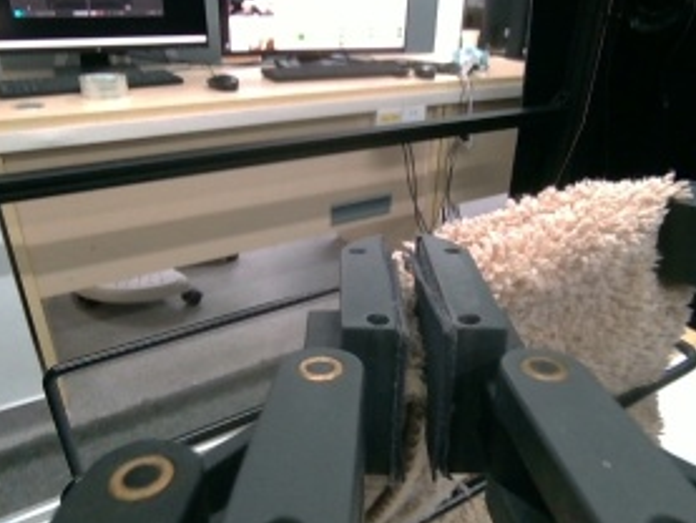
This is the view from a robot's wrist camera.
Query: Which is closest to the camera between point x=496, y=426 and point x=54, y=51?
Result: Pretty sure it's point x=496, y=426.
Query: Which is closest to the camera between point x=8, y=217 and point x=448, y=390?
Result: Pretty sure it's point x=448, y=390.
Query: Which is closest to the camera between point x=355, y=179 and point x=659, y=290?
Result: Pretty sure it's point x=659, y=290.
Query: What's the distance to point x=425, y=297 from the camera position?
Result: 3.6 in.
